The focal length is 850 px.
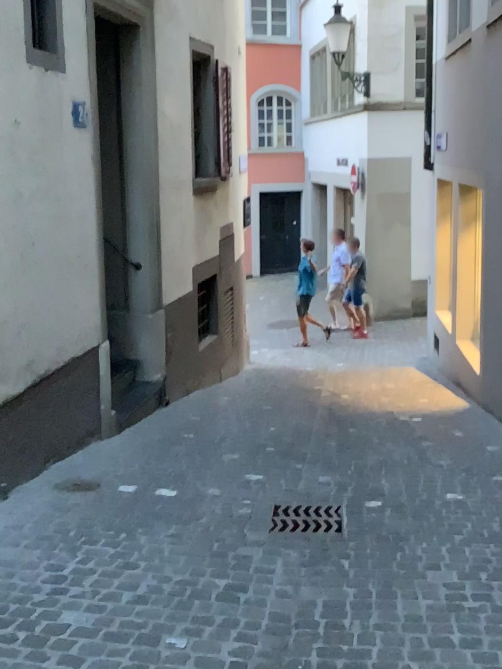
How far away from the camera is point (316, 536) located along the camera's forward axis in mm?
4063

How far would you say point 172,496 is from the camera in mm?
4583

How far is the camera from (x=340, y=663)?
2.85 metres

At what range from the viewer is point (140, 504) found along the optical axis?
442 centimetres

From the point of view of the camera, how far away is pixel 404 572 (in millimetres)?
3606

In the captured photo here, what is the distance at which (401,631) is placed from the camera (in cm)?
306

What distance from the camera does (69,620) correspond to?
3118 millimetres

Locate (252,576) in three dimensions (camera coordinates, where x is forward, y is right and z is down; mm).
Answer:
(3577, 9, 976)

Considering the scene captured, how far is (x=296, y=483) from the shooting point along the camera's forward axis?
192 inches

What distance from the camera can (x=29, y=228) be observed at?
4895 mm
